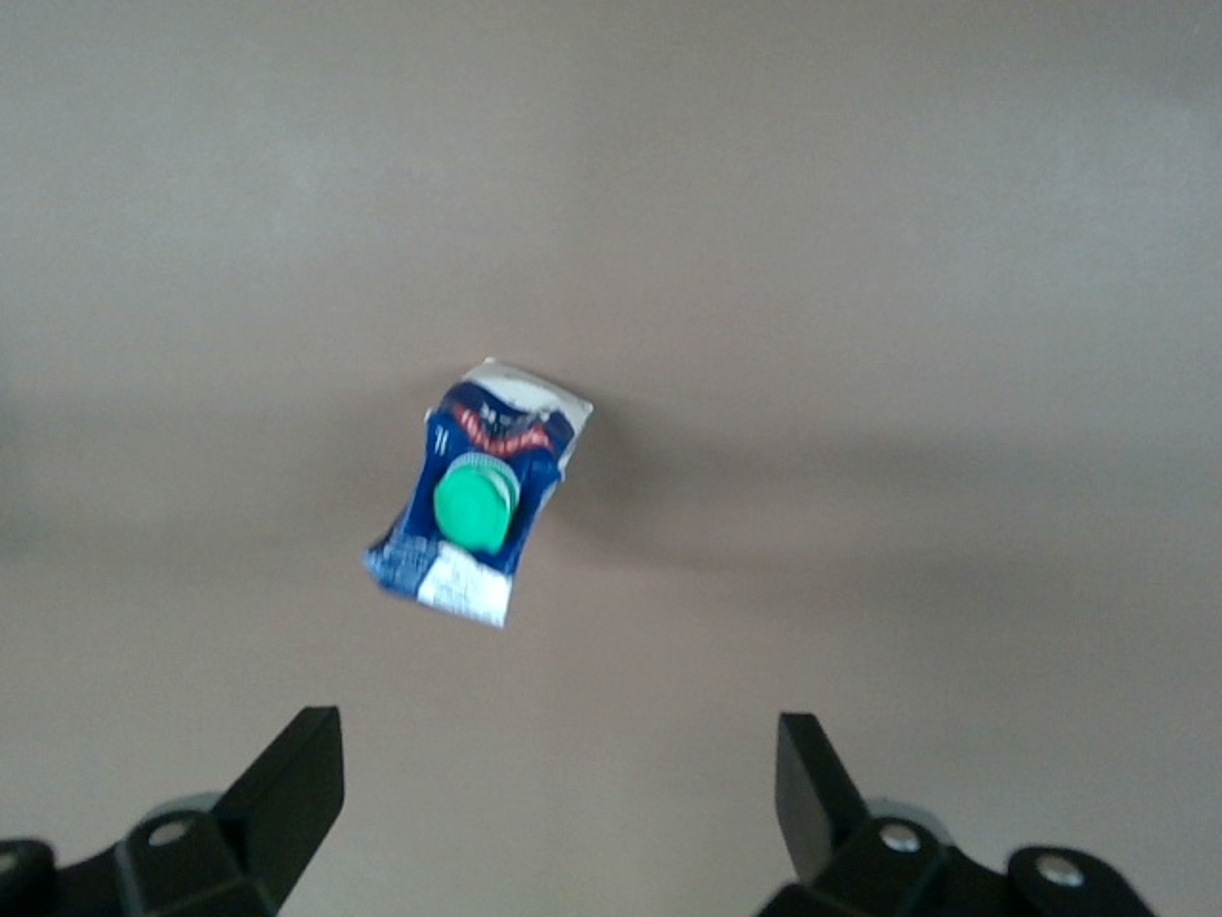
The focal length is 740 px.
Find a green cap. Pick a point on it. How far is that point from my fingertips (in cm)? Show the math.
Where the fingertips would meet: pixel (567, 730), depth ≈ 16.4 cm
Green cap: pixel (478, 495), depth ≈ 29.6 cm
Ahead = object depth - fingertip depth = 29.6 - 16.4 = 13.2 cm
Right of the fingertips ≈ -4.4 cm
Down from the fingertips ≈ -4.6 cm
Distance = √(ahead² + right² + down²) = √(13.2² + (-4.4)² + (-4.6)²) = 14.7 cm
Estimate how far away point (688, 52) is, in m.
0.42
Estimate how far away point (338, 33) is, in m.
0.42
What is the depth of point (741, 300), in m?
0.46
